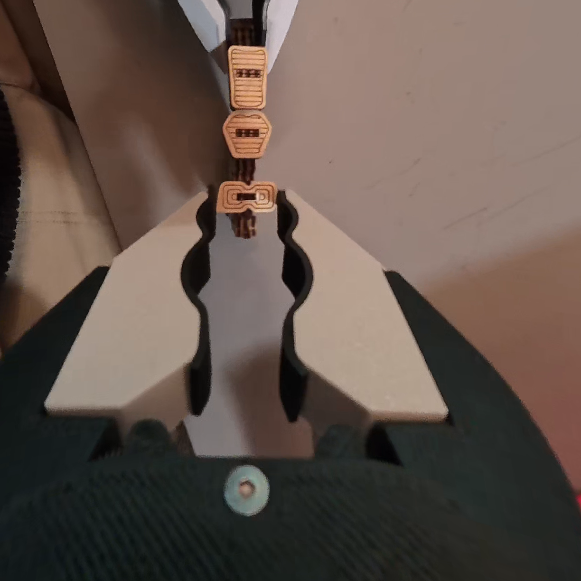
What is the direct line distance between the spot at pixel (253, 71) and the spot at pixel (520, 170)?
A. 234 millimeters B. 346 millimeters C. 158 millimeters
C
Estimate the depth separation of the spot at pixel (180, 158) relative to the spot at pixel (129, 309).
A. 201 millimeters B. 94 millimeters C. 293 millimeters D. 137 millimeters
B
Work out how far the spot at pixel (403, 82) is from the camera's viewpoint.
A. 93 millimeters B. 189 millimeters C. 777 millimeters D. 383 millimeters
B
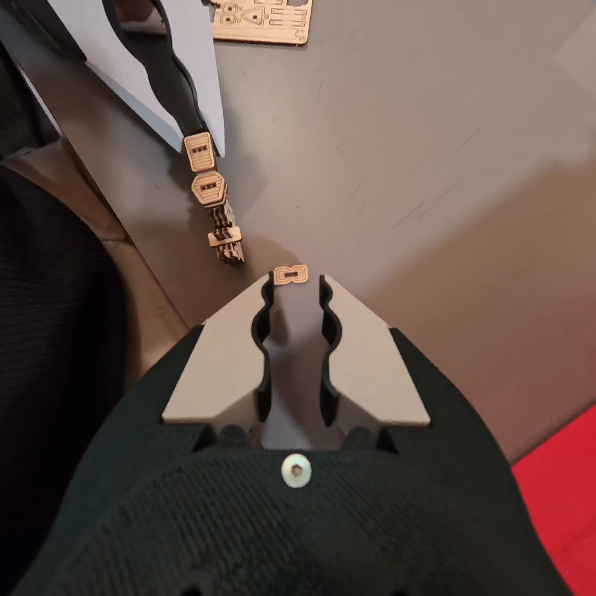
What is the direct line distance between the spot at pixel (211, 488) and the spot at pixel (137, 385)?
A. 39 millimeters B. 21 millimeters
A
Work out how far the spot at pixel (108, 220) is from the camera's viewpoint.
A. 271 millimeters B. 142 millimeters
A
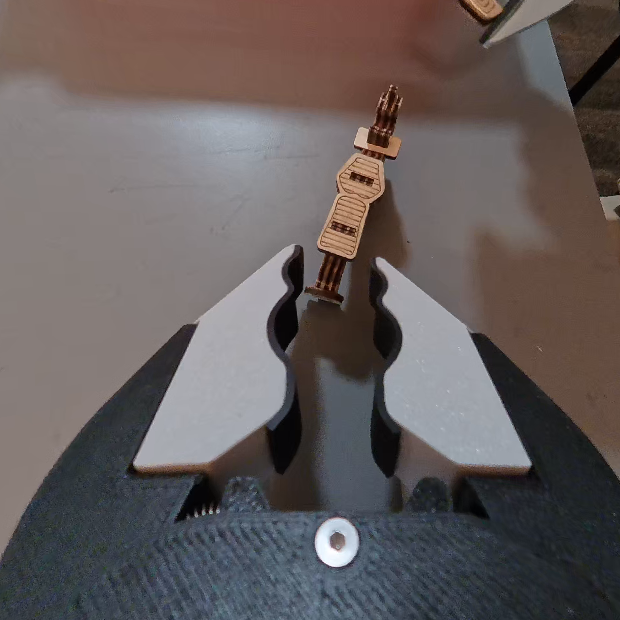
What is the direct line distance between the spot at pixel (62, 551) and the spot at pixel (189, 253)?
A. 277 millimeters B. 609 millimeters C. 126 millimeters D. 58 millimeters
C
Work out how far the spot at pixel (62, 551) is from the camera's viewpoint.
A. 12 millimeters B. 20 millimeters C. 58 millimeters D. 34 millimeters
C
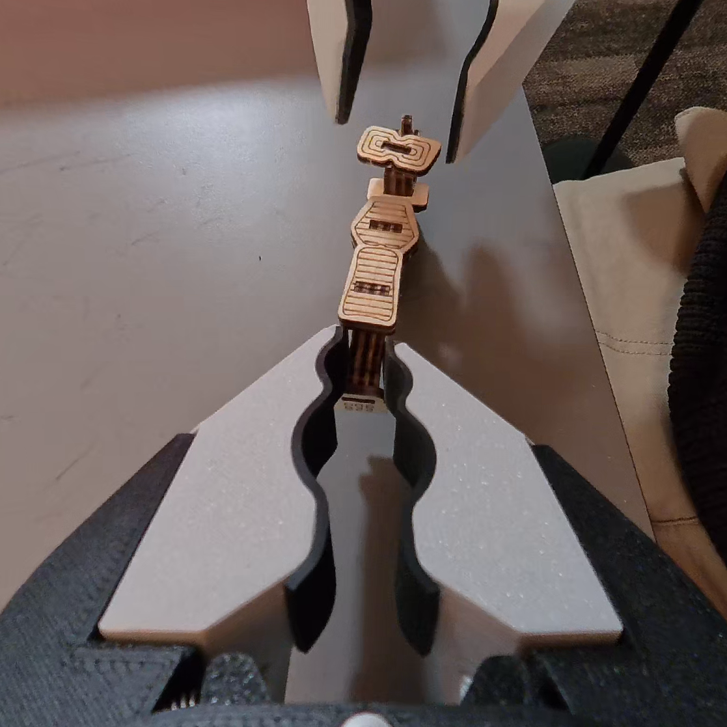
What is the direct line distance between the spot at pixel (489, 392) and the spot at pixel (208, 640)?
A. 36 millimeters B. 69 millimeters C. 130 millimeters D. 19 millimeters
C
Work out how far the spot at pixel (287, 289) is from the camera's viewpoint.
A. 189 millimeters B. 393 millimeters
A
